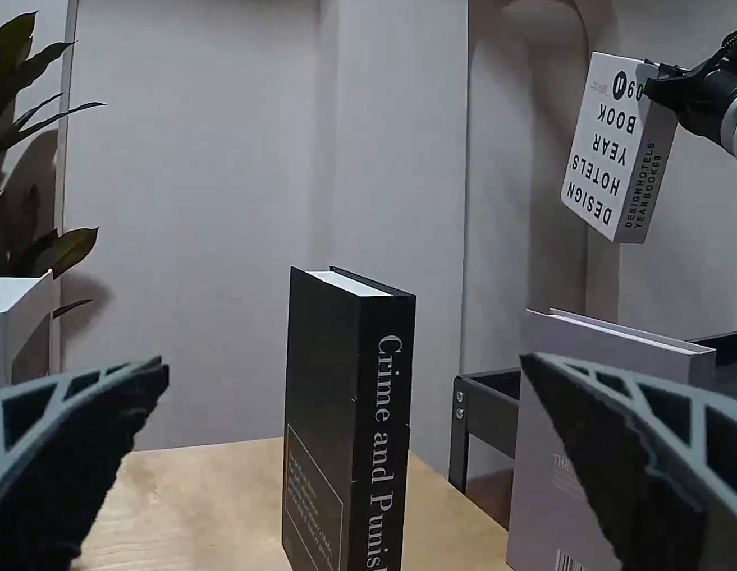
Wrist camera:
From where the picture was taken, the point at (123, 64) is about 1.6 m away.
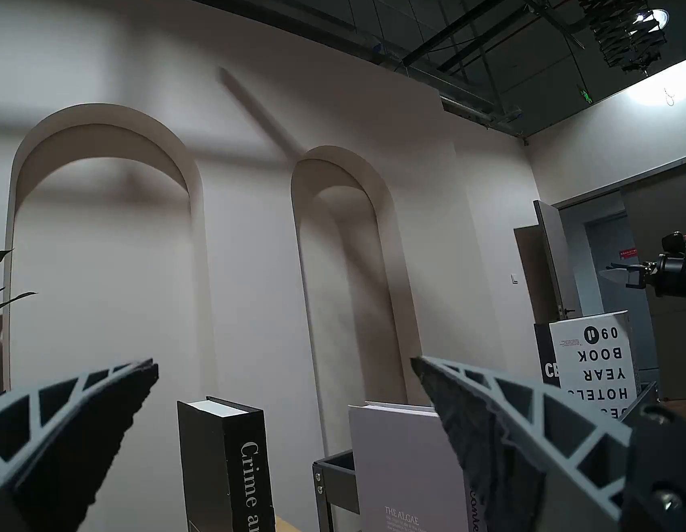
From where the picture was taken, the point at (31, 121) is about 1.3 m away.
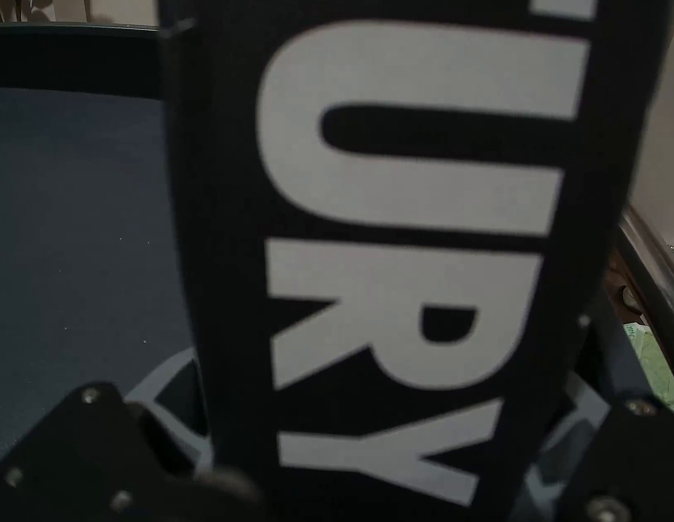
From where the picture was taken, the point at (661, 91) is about 1.1 m away.
